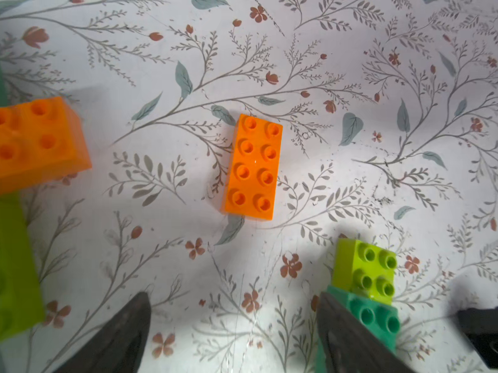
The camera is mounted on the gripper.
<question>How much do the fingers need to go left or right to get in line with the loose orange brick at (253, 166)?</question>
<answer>1 centimeter to the right, roughly.</answer>
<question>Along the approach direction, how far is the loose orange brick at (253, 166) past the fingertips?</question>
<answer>7 centimeters more.</answer>
